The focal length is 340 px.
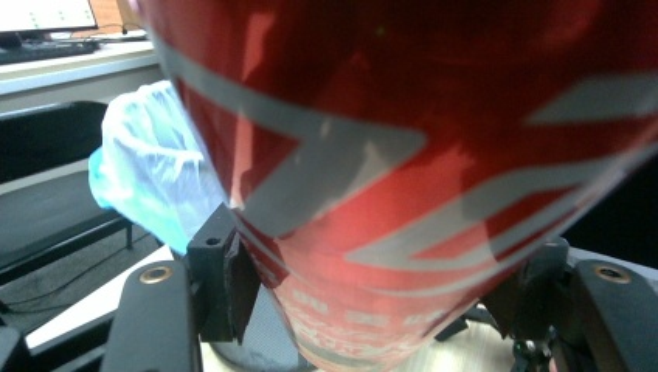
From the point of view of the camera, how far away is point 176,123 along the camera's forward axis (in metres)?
0.334

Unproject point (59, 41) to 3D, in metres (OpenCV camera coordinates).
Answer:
(-1.200, -0.648, 1.488)

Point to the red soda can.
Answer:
[404,155]

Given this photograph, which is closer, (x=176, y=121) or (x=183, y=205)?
(x=183, y=205)

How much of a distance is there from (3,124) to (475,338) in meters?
0.945

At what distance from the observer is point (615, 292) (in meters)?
0.060

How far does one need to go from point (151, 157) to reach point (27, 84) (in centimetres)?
140.6

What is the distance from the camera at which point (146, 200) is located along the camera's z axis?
0.235m

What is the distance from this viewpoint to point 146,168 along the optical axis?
0.209m

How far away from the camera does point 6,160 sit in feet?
2.457

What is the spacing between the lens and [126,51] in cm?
146.8

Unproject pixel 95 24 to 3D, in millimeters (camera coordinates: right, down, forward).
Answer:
(-1107, -769, 1580)

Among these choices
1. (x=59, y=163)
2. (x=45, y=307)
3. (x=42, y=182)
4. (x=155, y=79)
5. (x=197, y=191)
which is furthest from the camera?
(x=155, y=79)

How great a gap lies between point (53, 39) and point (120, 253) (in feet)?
3.284

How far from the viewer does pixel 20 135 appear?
731mm

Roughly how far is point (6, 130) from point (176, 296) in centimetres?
92.5

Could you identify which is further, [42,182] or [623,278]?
[42,182]

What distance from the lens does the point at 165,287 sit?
0.062 meters
